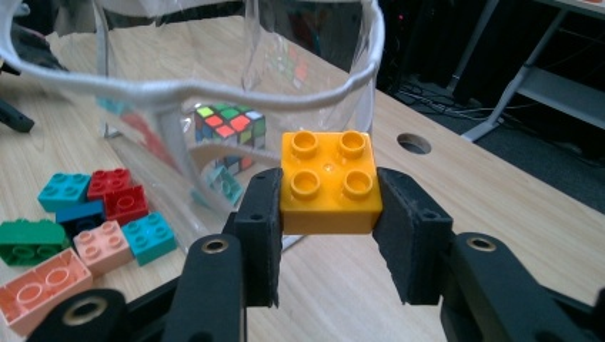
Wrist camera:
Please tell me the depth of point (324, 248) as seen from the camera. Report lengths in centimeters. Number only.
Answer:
28.8
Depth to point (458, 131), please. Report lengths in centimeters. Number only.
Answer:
170.2
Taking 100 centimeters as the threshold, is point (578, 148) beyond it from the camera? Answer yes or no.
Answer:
yes
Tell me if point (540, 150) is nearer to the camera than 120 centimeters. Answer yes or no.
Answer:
no
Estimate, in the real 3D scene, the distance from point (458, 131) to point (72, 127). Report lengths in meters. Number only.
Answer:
1.765
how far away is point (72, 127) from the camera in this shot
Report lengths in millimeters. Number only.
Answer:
362
